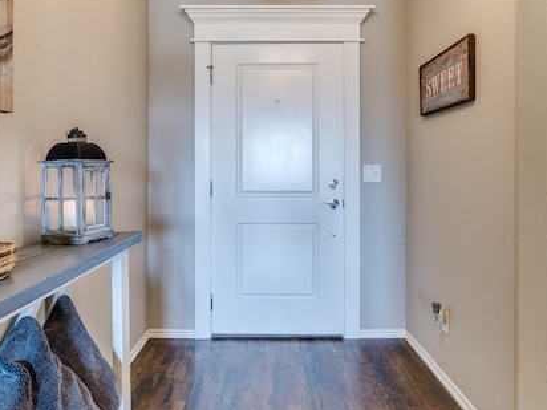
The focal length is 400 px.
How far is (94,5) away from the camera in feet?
5.83

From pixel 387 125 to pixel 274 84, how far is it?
2.65 feet

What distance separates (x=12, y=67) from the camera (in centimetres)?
118

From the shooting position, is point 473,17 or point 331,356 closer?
point 473,17

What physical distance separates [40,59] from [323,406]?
190cm

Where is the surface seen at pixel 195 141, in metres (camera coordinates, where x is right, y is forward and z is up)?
(-0.52, 2.61, 0.43)

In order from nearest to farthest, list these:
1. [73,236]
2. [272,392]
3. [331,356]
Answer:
[73,236] → [272,392] → [331,356]

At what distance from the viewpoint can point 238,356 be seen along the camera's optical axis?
8.09ft

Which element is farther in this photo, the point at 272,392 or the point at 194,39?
the point at 194,39

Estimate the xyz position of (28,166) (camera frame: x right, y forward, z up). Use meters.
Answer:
(-0.82, 1.32, 0.13)

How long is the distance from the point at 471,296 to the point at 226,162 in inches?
63.4

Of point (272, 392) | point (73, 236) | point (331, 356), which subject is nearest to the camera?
point (73, 236)

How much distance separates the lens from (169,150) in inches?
104

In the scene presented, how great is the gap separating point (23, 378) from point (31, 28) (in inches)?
42.7

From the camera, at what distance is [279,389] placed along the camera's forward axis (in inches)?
82.3

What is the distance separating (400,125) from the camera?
8.72 feet

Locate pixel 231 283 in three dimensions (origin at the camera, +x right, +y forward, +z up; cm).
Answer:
(-28, 270, -52)

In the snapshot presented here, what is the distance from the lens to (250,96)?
8.50 ft

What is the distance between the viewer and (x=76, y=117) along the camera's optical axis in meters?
1.62

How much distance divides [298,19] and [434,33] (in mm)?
867

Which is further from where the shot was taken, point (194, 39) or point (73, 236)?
point (194, 39)

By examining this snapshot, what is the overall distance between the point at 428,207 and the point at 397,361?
927 mm

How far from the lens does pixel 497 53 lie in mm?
1549
